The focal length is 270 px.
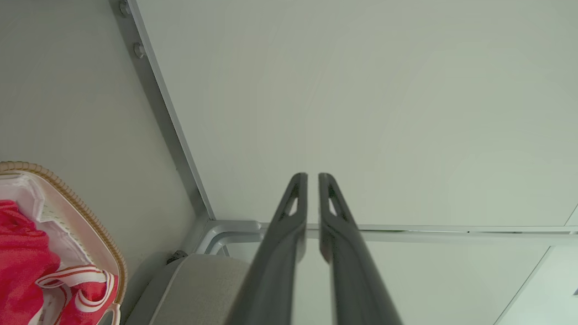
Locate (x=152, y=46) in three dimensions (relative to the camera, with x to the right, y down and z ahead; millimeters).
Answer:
(-320, -273, 663)

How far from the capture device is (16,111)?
0.46 meters

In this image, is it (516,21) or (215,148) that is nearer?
(516,21)

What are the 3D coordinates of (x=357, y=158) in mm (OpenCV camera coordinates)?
(196, -13, 748)

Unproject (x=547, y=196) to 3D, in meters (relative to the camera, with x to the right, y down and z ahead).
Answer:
(0.723, 0.091, 0.672)

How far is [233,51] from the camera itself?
2.140ft

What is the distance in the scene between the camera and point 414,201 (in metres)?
0.78

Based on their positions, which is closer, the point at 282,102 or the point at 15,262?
the point at 15,262

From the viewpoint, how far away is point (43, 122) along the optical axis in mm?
498

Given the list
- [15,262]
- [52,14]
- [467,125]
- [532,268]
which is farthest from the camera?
[532,268]

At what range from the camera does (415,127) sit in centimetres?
67.5

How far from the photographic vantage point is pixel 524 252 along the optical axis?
0.73 meters

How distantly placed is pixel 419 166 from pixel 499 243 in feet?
1.16

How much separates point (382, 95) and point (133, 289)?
2.587 feet

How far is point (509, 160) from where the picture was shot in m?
0.66

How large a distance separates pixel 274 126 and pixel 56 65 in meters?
0.46

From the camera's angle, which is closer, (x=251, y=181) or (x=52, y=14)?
(x=52, y=14)

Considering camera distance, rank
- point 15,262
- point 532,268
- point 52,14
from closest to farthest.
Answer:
point 15,262
point 52,14
point 532,268

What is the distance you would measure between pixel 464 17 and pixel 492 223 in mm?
586

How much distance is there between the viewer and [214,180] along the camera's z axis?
2.775ft

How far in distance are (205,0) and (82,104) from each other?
13.10 inches

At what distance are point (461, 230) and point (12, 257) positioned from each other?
1.00m

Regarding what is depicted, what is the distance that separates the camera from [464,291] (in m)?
0.84
